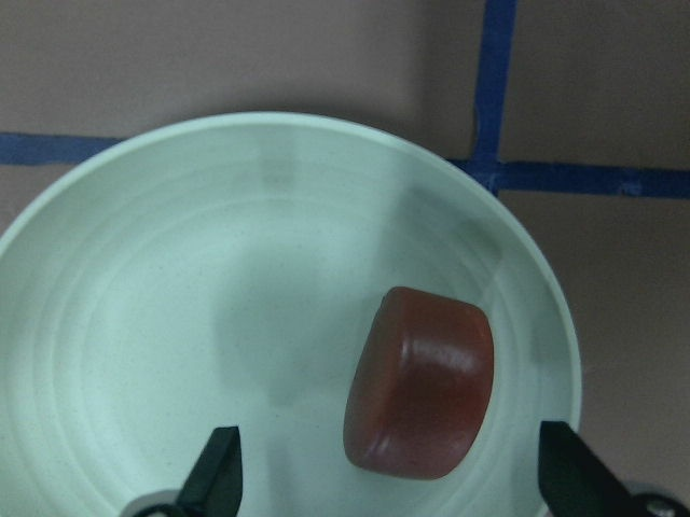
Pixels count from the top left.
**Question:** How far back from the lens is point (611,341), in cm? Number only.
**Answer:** 18.9

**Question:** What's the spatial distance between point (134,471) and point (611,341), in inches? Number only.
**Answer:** 7.2

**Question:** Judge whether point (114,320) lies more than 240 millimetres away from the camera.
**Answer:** no

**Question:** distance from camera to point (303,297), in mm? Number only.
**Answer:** 173

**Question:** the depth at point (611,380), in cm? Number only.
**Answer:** 19.4

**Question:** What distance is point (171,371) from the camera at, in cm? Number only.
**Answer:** 17.5

